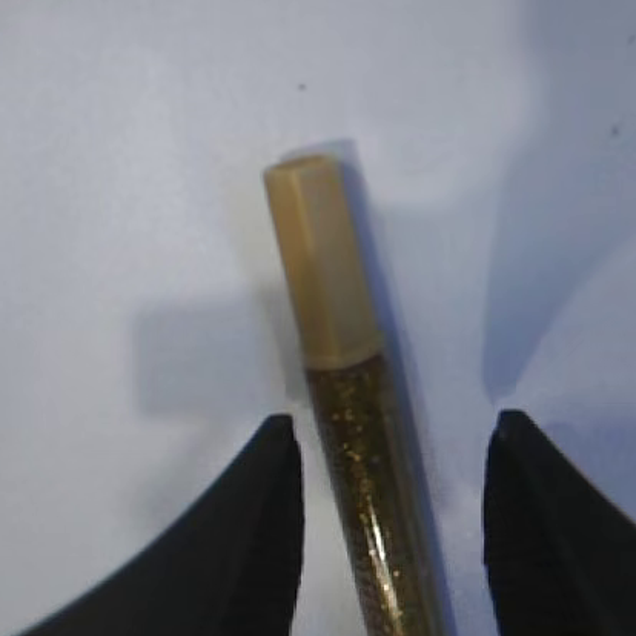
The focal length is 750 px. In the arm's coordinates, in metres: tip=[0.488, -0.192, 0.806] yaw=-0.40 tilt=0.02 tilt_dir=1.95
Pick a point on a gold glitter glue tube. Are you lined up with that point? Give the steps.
Gold glitter glue tube: at (355, 446)
Where the gripper would land: (389, 423)
Offset right in the picture ≈ -0.006 m
Offset up in the picture ≈ -0.004 m
Picture right, in the arm's axes = (cos(yaw), sin(yaw)) = (cos(-0.40), sin(-0.40)) = (0.921, -0.389)
Picture up, in the arm's axes = (-sin(yaw), cos(yaw)) = (0.389, 0.921)
Move = offset right × picture right + offset up × picture up = -0.006 × (0.921, -0.389) + (-0.004) × (0.389, 0.921) = (-0.007, -0.001) m
New position = tip + move = (0.488, -0.192) + (-0.007, -0.001) = (0.481, -0.193) m
Distance to move = √((-0.007)² + (-0.001)²) = 0.007 m
Lined up (within 0.02 m)? 0.007 < 0.02, so yes
